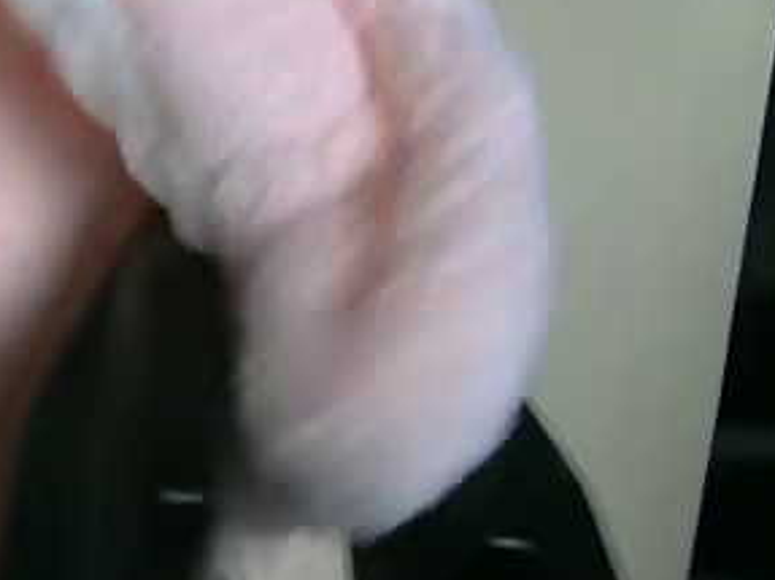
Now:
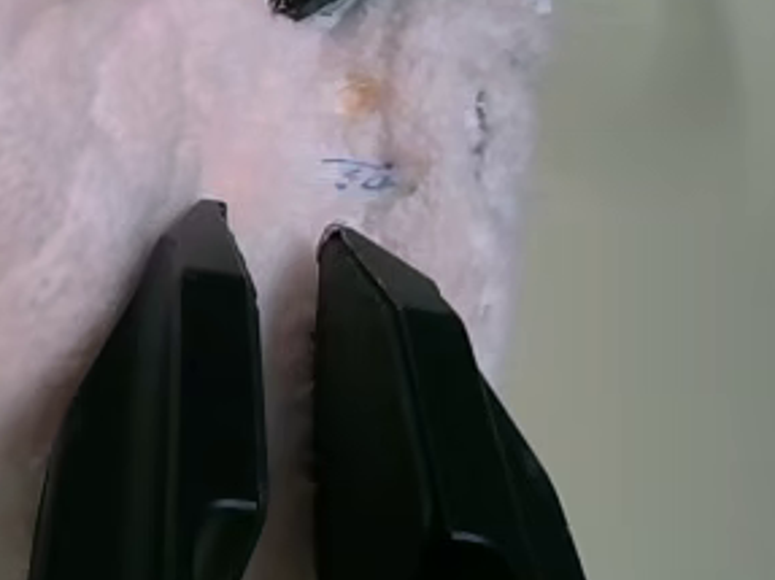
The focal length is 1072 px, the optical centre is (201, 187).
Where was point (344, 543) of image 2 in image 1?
on the gripper
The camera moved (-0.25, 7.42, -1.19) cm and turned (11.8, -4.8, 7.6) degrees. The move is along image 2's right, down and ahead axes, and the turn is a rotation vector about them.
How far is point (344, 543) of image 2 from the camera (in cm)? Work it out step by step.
Match in image 1: it moves with the camera, so can't triangulate
Depth ≈ 10.2 cm
